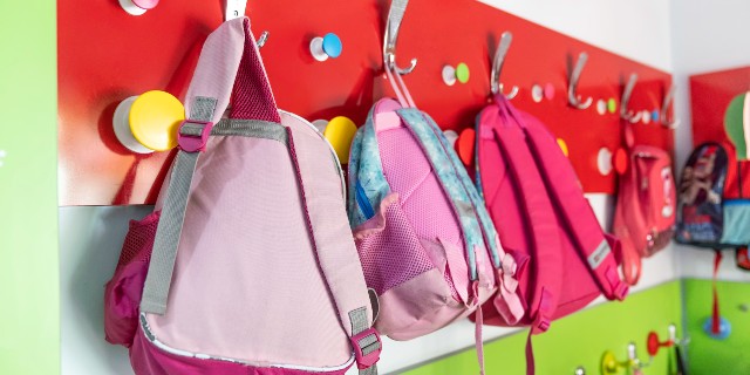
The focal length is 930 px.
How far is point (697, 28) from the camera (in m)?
2.12
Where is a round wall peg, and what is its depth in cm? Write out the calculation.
Position in the image: (148, 122)
Edges: (115, 133), (184, 110)
Apparent size = sqrt((184 - 115)^2 + (133 - 110)^2) = 73 px
Real size ≈ 7.9 cm
Depth = focal length * real size / apparent size = 930 * 7.9 / 73 = 100.6 cm
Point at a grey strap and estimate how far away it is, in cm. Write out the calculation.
Position in the image: (174, 216)
Edges: (150, 312), (202, 99)
Apparent size = sqrt((202 - 150)^2 + (312 - 99)^2) = 219 px
Real size ≈ 22.8 cm
Depth = focal length * real size / apparent size = 930 * 22.8 / 219 = 96.8 cm
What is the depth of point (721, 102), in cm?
204.9
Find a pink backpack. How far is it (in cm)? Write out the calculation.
Position in the image: (645, 205)
Edges: (634, 284), (649, 145)
Apparent size = sqrt((649 - 634)^2 + (284 - 145)^2) = 140 px
Real size ≈ 28.0 cm
Depth = focal length * real size / apparent size = 930 * 28.0 / 140 = 186.0 cm
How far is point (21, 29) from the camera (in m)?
0.96
